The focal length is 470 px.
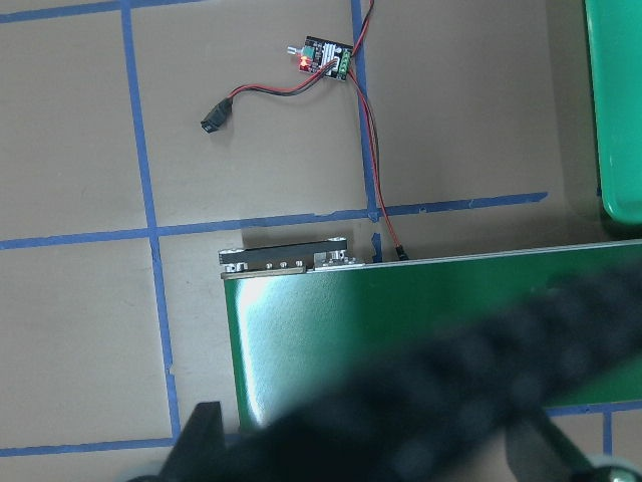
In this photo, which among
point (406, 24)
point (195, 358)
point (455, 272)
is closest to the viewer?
point (455, 272)

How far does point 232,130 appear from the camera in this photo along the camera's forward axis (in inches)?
19.35

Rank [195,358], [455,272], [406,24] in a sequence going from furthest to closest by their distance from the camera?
[195,358], [406,24], [455,272]

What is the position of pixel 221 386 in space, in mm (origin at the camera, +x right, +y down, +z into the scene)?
(-114, 159, 517)

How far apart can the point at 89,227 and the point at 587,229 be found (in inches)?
21.00

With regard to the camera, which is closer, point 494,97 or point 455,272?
point 455,272

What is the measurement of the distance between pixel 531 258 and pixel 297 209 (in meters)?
0.235

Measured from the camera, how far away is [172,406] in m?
0.520

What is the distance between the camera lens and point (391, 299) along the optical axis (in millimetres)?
433

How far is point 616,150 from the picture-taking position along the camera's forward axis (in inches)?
18.98

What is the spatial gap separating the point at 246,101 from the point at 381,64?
5.76 inches

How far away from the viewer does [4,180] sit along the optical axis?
50.2cm

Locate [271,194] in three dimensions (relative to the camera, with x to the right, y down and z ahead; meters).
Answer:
(-0.056, -0.052, 0.497)

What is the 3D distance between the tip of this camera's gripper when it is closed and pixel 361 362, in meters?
0.285

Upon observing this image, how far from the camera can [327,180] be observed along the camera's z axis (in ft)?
1.621

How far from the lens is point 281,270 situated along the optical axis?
1.424 ft

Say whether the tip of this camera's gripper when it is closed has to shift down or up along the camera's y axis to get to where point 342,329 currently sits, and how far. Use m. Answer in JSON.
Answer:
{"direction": "down", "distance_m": 0.024}

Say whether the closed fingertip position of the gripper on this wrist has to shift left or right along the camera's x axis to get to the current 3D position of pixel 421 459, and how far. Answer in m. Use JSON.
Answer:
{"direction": "right", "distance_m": 0.021}

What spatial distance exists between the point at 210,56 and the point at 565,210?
406mm

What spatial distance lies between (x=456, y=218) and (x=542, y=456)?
39.4 cm

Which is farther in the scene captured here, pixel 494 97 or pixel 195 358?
pixel 195 358

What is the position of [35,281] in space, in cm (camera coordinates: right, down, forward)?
(-31.7, 4.3, 51.2)

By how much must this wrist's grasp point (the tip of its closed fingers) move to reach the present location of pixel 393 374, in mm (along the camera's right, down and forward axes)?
(14, -9, 12)

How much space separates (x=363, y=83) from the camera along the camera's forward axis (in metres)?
0.485

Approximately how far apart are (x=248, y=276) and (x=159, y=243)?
0.130m

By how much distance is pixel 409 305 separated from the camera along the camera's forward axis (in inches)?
17.06
